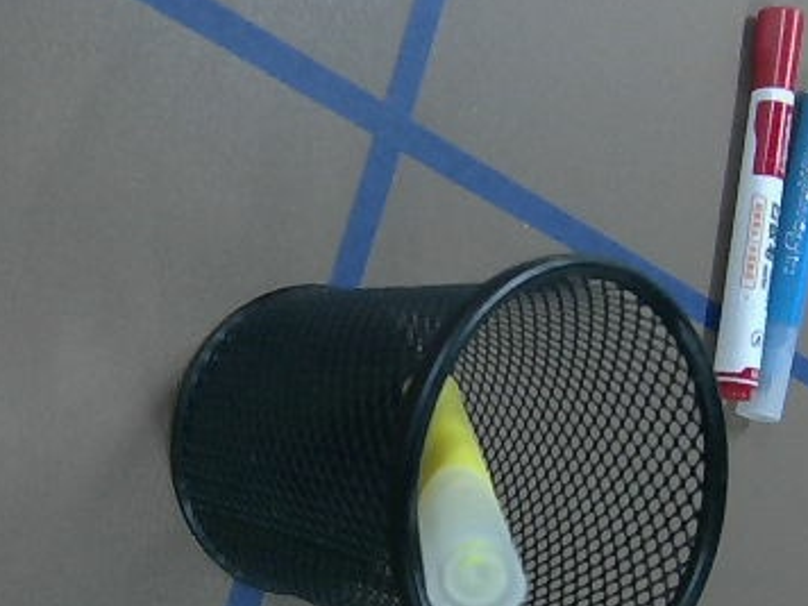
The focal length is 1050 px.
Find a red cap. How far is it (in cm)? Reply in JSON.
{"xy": [781, 23], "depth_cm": 38.1}
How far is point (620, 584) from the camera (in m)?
0.231
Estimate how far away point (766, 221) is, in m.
0.374
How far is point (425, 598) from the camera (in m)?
0.186
